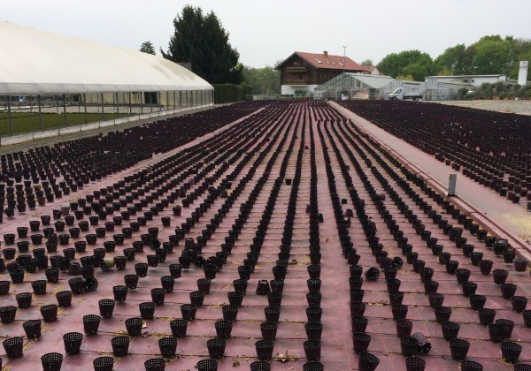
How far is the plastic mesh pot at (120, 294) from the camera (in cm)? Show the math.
Endpoints: (120, 285), (120, 302)
Physical size ≈ 21.3 cm
Apparent size = 302 - 285 = 17 px
Focal length ≈ 470 px
Distance from the camera = focal length · physical size / apparent size = 470 · 21.3 / 17 = 588.9 cm
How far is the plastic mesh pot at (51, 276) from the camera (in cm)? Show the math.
Endpoints: (52, 267), (52, 283)
Physical size ≈ 21.0 cm
Apparent size = 283 - 267 = 16 px
Distance from the camera = focal length · physical size / apparent size = 470 · 21.0 / 16 = 616.9 cm
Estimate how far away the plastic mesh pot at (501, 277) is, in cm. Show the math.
Endpoints: (499, 268), (499, 284)
Physical size ≈ 21.6 cm
Apparent size = 284 - 268 = 16 px
Distance from the camera = focal length · physical size / apparent size = 470 · 21.6 / 16 = 634.5 cm
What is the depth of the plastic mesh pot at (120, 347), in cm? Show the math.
Endpoints: (120, 335), (120, 357)
Physical size ≈ 20.9 cm
Apparent size = 357 - 335 = 22 px
Distance from the camera = focal length · physical size / apparent size = 470 · 20.9 / 22 = 446.5 cm
